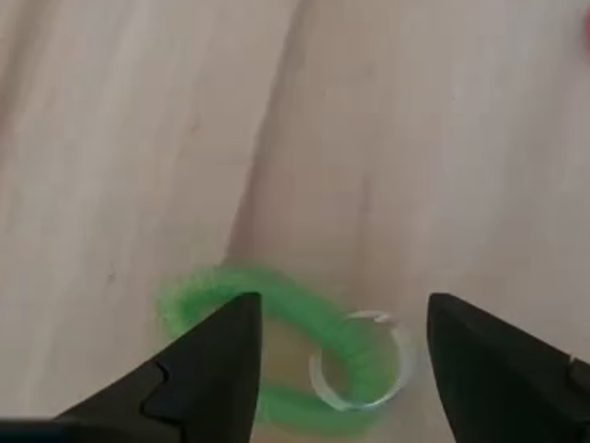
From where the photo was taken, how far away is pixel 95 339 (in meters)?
0.142

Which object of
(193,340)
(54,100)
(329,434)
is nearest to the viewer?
(193,340)

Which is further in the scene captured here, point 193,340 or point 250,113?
point 250,113

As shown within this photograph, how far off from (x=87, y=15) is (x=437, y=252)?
0.119 meters

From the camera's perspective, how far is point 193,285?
13.8 centimetres

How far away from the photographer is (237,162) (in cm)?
14.3

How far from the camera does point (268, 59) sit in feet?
0.477

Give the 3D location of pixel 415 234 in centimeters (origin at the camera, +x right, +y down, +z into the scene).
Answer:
(3.1, 0.3, 13.5)

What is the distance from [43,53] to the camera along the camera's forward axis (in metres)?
0.153

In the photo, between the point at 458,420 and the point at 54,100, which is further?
the point at 54,100

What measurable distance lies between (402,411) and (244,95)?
3.63 inches

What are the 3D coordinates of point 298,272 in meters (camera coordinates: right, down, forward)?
(0.001, 0.013, 0.138)

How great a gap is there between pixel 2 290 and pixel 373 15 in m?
0.127

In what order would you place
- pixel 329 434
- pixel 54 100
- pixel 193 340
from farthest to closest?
pixel 54 100 → pixel 329 434 → pixel 193 340

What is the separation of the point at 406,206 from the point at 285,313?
1.62 inches

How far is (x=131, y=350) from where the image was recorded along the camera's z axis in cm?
14.0

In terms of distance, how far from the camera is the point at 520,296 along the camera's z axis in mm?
131

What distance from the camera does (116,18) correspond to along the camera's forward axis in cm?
15.2

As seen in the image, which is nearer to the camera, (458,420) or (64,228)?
(458,420)

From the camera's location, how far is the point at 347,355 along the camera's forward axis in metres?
0.131

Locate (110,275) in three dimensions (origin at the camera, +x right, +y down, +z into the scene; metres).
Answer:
(-0.050, 0.015, 0.143)

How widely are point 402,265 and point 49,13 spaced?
0.406ft

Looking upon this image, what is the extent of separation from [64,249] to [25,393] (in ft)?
0.131
